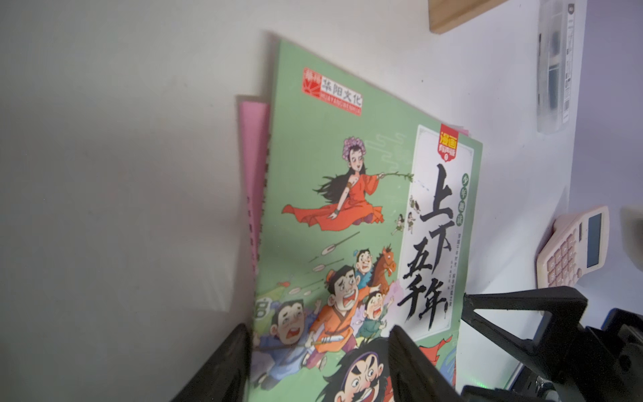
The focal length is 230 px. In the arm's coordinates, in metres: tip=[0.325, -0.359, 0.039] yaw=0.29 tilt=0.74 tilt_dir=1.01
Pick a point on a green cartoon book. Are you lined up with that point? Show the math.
Green cartoon book: pixel (371, 182)
Where the gripper would land if lowered straight down: (313, 328)
Error right in the picture: about 0.034 m
Error up in the picture: about 0.062 m
Picture right, in the arm's axes = (cos(yaw), sin(yaw)) = (cos(0.29), sin(0.29)) = (0.958, 0.286)
Picture up, in the arm's axes = (-sin(yaw), cos(yaw)) = (-0.286, 0.958)
Move = error right * picture right + error up * picture up = 0.034 * (0.958, 0.286) + 0.062 * (-0.286, 0.958) = (0.015, 0.069) m
New position = tip + move = (0.325, -0.359) + (0.015, 0.069) = (0.340, -0.290) m
Distance to move = sqrt(0.015^2 + 0.069^2) = 0.071 m
Lined up (within 0.02 m)? 0.071 >= 0.02, so no
